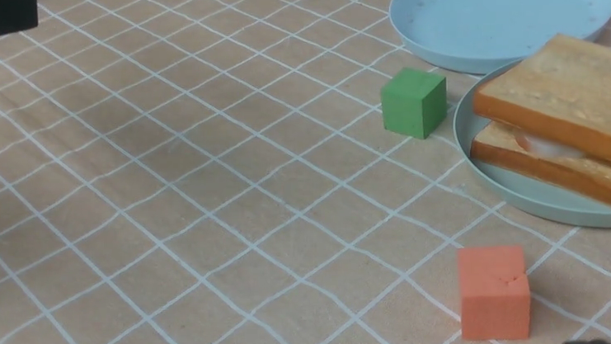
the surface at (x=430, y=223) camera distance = 46.6 cm.
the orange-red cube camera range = 37.1 cm.
